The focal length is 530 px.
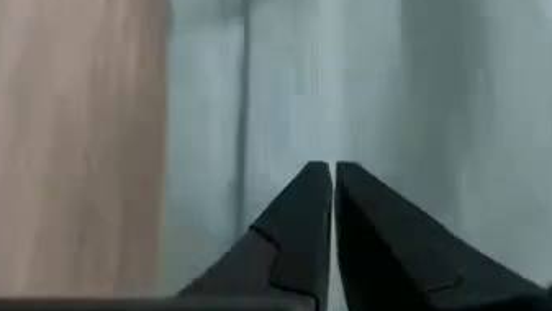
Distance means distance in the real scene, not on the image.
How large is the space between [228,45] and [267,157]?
3.8cm

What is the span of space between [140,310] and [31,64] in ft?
0.484

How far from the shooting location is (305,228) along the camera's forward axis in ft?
0.250

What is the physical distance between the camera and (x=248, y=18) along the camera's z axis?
157mm

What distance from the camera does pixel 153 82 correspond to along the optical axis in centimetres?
15.9

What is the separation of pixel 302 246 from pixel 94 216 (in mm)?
93

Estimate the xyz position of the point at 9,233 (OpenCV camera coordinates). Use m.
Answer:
(-0.071, 0.021, 0.147)

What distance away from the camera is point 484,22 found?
0.153 metres

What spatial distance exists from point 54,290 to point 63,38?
0.246 ft

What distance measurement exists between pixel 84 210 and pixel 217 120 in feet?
0.142

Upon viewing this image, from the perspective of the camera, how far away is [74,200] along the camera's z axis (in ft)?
0.490

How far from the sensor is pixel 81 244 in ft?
0.478

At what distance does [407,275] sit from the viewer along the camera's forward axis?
0.206 feet

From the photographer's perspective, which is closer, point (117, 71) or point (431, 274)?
point (431, 274)

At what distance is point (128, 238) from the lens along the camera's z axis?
0.146 m

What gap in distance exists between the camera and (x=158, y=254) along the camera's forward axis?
5.67 inches

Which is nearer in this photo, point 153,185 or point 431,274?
point 431,274

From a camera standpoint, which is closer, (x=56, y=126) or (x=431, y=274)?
(x=431, y=274)

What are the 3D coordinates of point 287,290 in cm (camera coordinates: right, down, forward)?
(0.1, 1.5, 6.1)

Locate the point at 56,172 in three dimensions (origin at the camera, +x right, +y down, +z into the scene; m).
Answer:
(-0.061, 0.005, 0.152)
